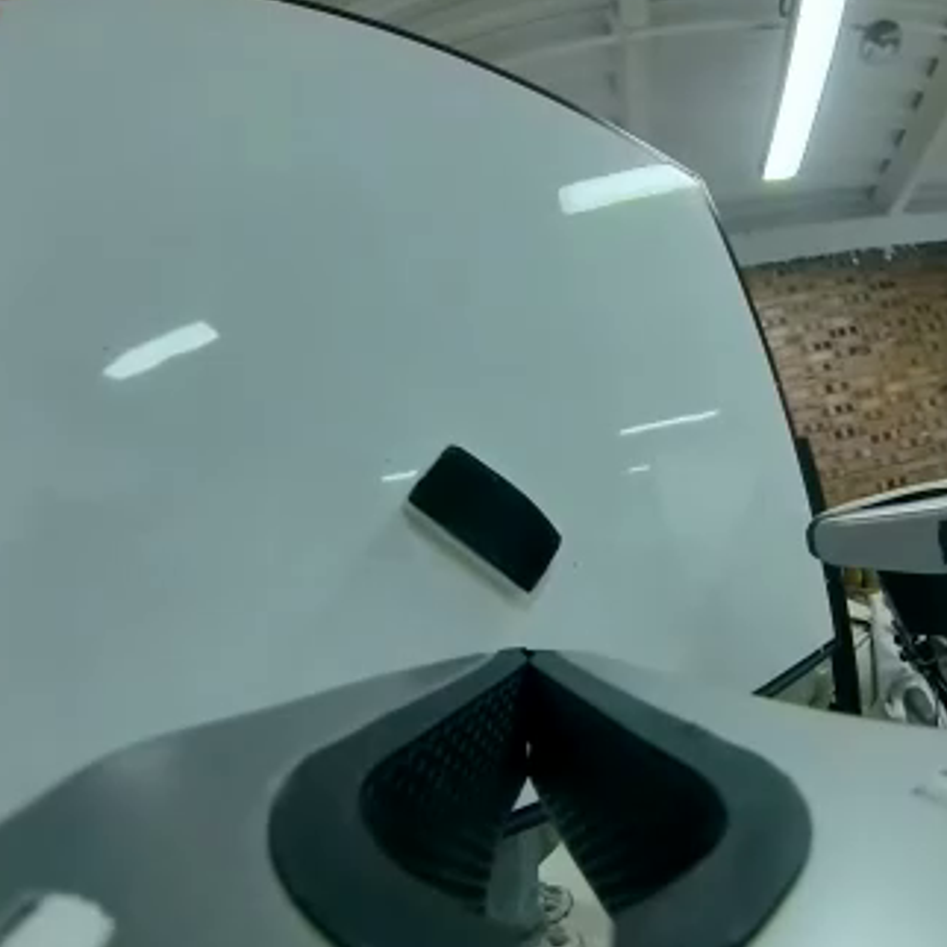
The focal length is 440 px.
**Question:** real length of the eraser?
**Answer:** Approx. 0.125 metres.

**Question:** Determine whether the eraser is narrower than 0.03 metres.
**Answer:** Nope.

